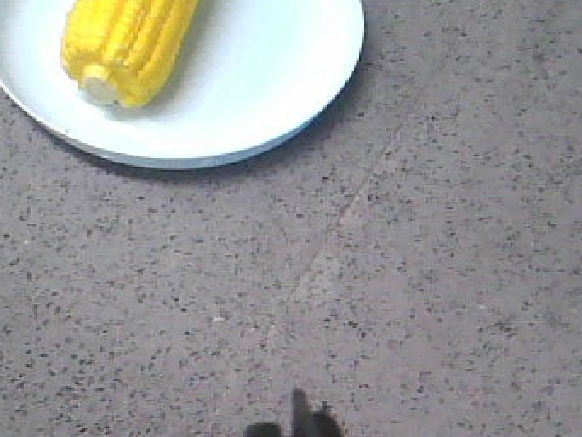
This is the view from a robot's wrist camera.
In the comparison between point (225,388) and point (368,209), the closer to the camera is point (225,388).
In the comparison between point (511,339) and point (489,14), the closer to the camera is point (511,339).
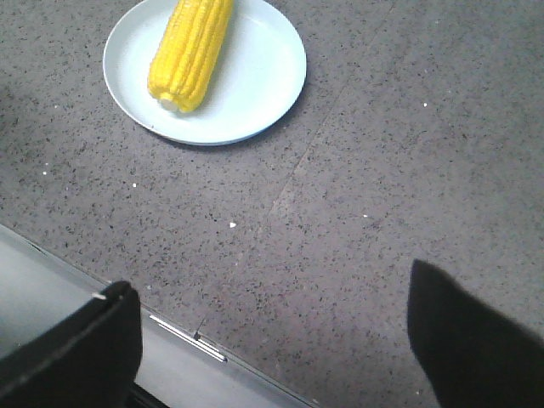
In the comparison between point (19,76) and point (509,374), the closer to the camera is point (509,374).
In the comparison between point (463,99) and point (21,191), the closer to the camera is point (21,191).
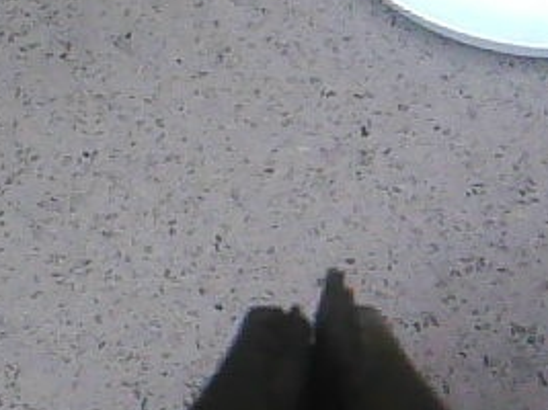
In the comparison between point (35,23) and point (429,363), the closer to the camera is point (429,363).
